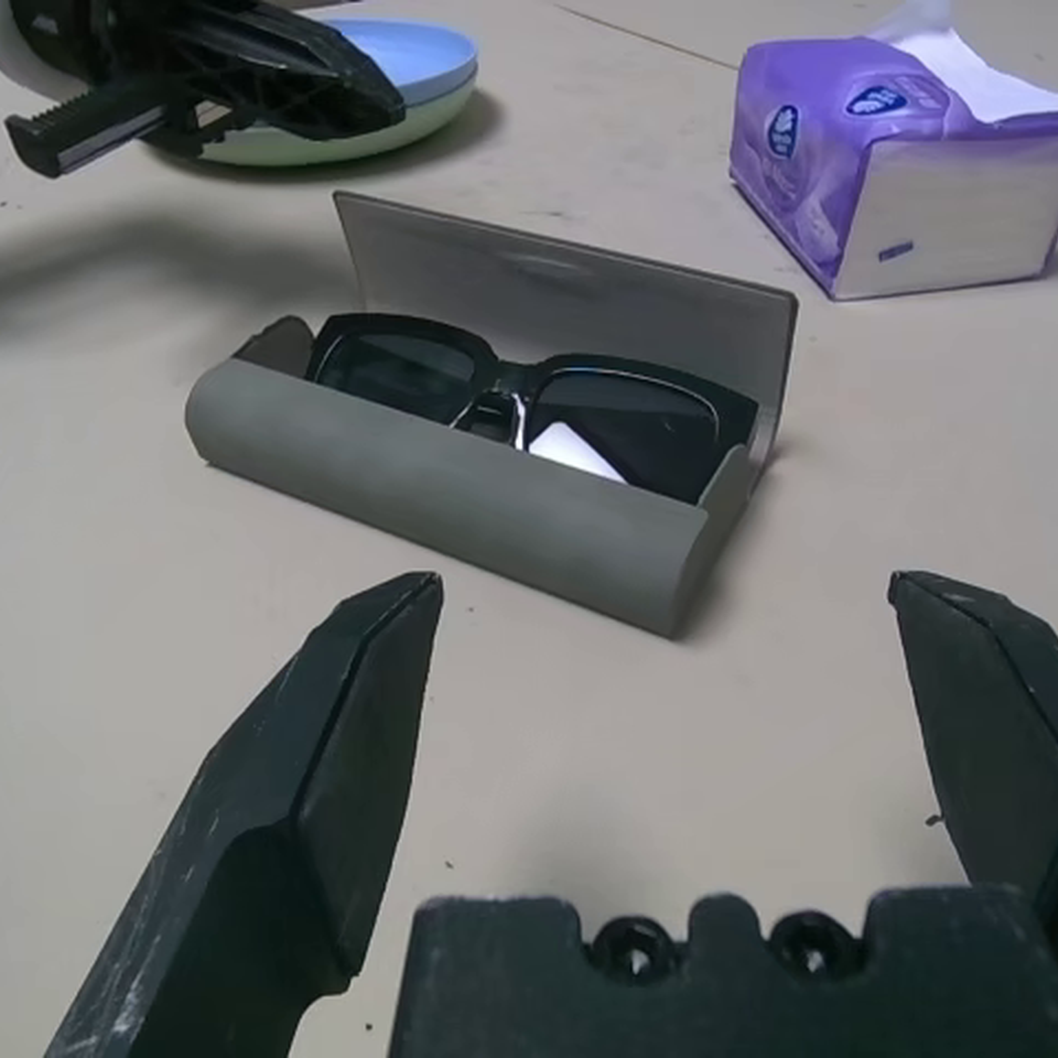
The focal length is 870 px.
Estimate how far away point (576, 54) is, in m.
0.579
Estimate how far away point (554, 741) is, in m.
0.184
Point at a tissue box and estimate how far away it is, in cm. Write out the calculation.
Pixel: (893, 192)
Edge pixels: (910, 53), (920, 289)
Span in pixels = √((920 - 910)² + (289 - 53)²) = 236 px
Real span ≈ 9.0 cm
Depth = focal length × real span / span in pixels = 870 × 9.0 / 236 = 33.2 cm
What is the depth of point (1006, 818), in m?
0.089
